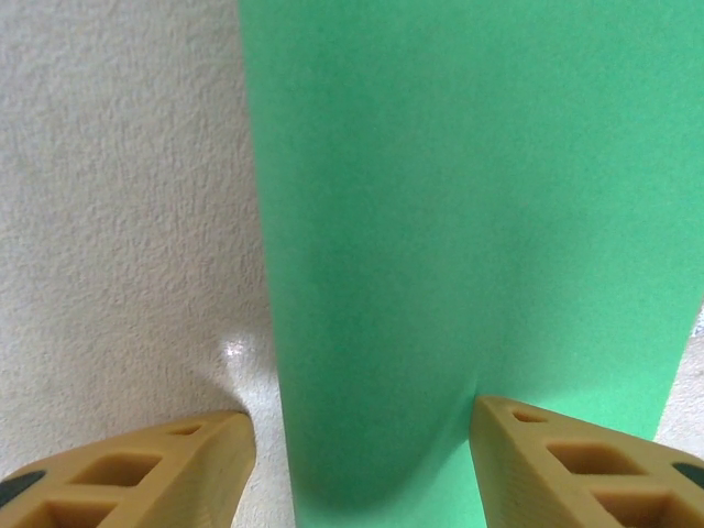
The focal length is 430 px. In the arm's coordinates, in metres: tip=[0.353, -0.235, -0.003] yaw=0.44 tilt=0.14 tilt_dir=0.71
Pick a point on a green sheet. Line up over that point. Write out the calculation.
Green sheet: pixel (480, 167)
Where the gripper would land: (351, 417)
Gap right in the image ≈ 0.015 m
Gap up in the image ≈ 0.058 m
Image right, in the arm's axes = (cos(yaw), sin(yaw)) = (cos(0.44), sin(0.44)) = (0.905, 0.426)
Image up, in the arm's axes = (-sin(yaw), cos(yaw)) = (-0.426, 0.905)
Move = gap right × image right + gap up × image up = 0.015 × (0.905, 0.426) + 0.058 × (-0.426, 0.905) = (-0.011, 0.059) m
Goal = tip + move = (0.353, -0.235) + (-0.011, 0.059) = (0.342, -0.176) m
Length of the move = √((-0.011)² + 0.059²) = 0.060 m
Lined up already (within 0.02 m)? 0.060 ≥ 0.02, so no
